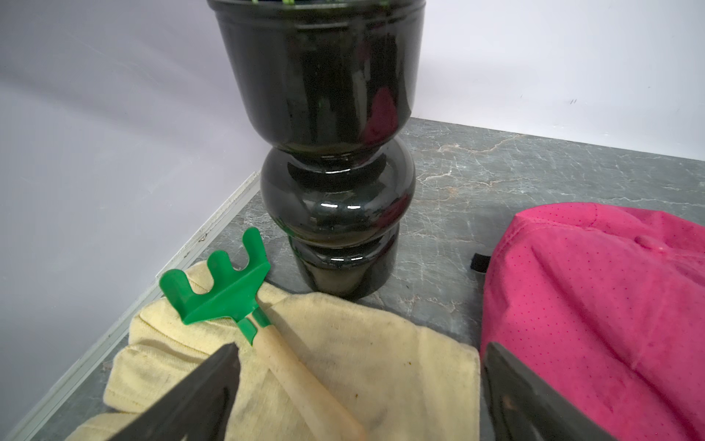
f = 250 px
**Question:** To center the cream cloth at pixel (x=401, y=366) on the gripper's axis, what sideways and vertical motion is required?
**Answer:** In the gripper's own frame, pointing the fingers straight at the cream cloth at pixel (x=401, y=366) calls for a shift of 0.031 meters to the right and 0.072 meters down.

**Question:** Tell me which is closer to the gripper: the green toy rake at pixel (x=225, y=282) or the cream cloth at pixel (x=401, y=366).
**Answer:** Pretty sure it's the cream cloth.

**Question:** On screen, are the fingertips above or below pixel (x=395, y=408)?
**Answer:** The fingertips appear above pixel (x=395, y=408) in the camera image.

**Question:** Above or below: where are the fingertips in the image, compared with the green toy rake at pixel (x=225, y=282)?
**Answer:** In the image, the fingertips are below the green toy rake at pixel (x=225, y=282).

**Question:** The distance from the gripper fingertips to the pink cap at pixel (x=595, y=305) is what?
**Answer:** The fingertips are 0.144 meters from the pink cap at pixel (x=595, y=305).

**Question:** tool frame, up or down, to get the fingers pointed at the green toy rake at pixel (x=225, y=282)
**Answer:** For pointing at the green toy rake at pixel (x=225, y=282), the required vertical shift in the gripper frame is down.

